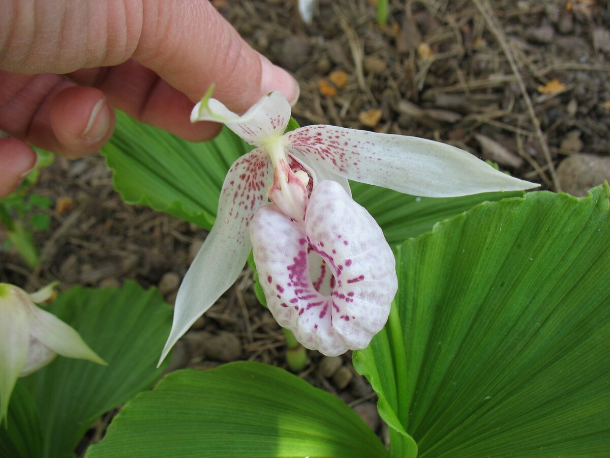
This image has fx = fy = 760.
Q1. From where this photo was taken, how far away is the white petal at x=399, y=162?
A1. About 15.5 cm

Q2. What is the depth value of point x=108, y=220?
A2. About 27.2 cm

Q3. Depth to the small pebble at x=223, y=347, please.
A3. About 23.3 cm

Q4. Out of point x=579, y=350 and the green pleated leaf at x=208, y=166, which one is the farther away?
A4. The green pleated leaf at x=208, y=166

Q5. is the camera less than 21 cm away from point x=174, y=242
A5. No

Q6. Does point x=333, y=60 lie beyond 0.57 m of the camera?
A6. No

